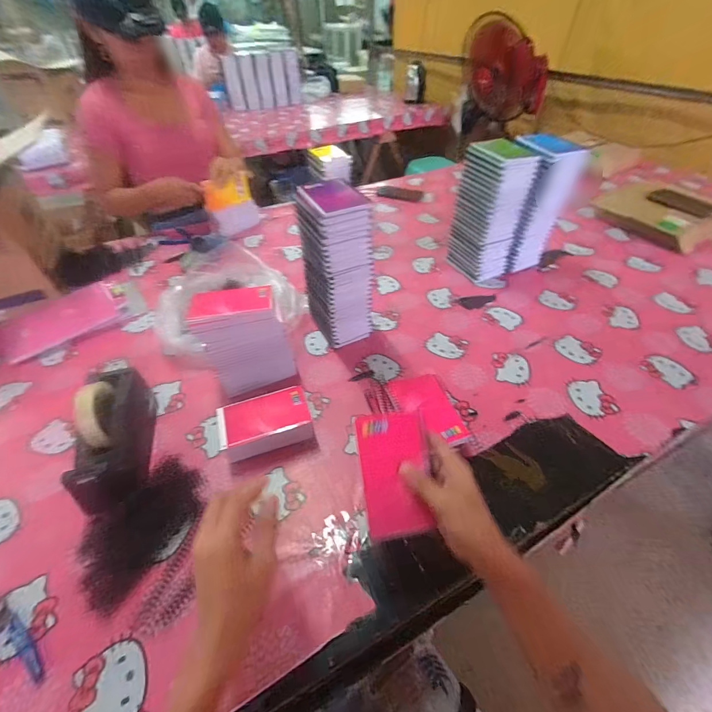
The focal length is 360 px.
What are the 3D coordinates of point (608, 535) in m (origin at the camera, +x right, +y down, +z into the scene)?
(0.925, 0.656, 1.301)

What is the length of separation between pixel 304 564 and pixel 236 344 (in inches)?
13.51

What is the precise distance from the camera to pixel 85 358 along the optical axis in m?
0.769

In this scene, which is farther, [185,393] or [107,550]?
[185,393]

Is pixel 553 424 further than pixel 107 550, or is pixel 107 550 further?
pixel 553 424

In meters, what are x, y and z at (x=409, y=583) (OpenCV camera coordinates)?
(0.069, 0.291, 0.454)

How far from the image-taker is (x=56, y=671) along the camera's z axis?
40.0 centimetres

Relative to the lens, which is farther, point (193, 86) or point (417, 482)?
point (193, 86)

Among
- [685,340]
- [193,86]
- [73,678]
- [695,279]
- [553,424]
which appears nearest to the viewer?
[73,678]

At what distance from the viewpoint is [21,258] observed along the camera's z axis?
82.6 centimetres

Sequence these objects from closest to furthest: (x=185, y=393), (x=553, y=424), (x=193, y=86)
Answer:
1. (x=553, y=424)
2. (x=185, y=393)
3. (x=193, y=86)

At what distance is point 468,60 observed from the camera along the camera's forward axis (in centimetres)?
190.0

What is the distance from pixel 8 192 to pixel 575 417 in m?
1.265

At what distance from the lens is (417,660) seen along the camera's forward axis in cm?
53.7

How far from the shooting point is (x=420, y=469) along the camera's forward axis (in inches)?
16.00

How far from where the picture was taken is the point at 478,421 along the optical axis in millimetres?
623

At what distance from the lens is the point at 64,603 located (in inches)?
17.57

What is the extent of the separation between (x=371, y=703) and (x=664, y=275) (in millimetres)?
1172

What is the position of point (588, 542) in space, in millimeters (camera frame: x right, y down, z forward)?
(860, 690, 1318)

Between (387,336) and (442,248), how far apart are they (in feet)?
1.427

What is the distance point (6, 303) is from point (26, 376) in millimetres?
263

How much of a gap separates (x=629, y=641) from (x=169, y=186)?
2.097m

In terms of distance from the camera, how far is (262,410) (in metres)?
0.583
